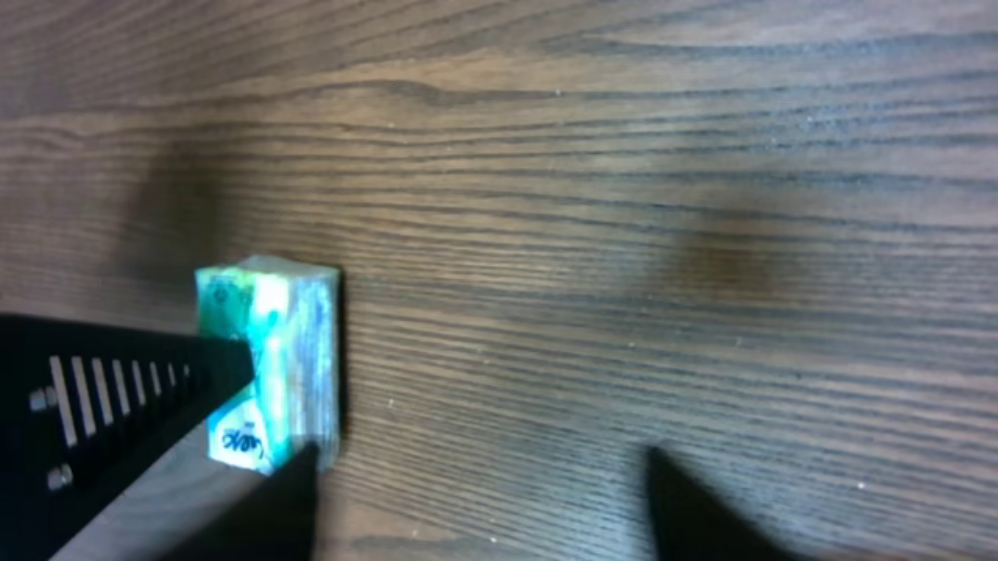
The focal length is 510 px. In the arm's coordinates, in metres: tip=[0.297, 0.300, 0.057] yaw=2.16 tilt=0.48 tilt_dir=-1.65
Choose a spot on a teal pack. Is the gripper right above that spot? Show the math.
Teal pack: pixel (268, 295)
Going straight down, the gripper lands at: (577, 366)
Offset right in the image ≈ -0.104 m
Offset up in the image ≈ 0.018 m
Image right, in the arm's axes = (cos(yaw), sin(yaw)) = (cos(2.16), sin(2.16)) = (-0.556, 0.831)
Image up, in the arm's axes = (-sin(yaw), cos(yaw)) = (-0.831, -0.556)
Move = offset right × image right + offset up × image up = -0.104 × (-0.556, 0.831) + 0.018 × (-0.831, -0.556) = (0.043, -0.096) m
Goal = tip + move = (0.297, 0.300) + (0.043, -0.096) = (0.340, 0.204) m
Distance to move = √(0.043² + (-0.096)²) = 0.105 m
Lined up (within 0.02 m)? 0.105 ≥ 0.02, so no
